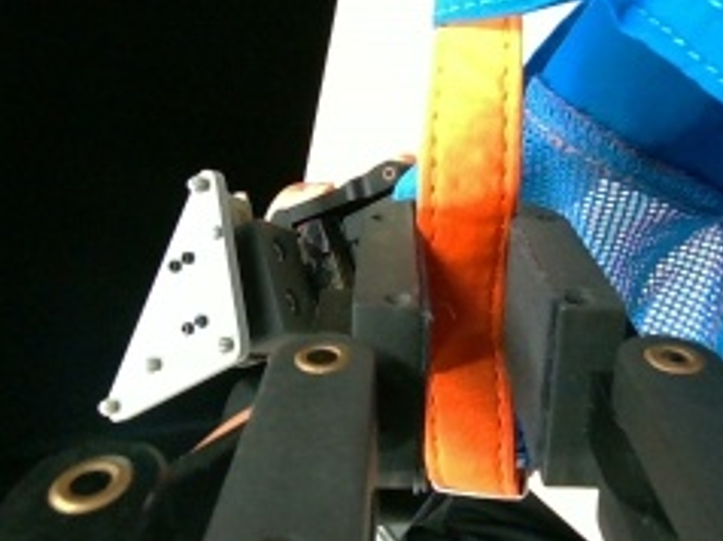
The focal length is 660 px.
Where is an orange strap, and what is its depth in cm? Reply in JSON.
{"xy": [469, 159], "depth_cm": 10.7}
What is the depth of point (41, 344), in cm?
123.7
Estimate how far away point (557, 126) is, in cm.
17.5
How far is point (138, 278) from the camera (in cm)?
128.2
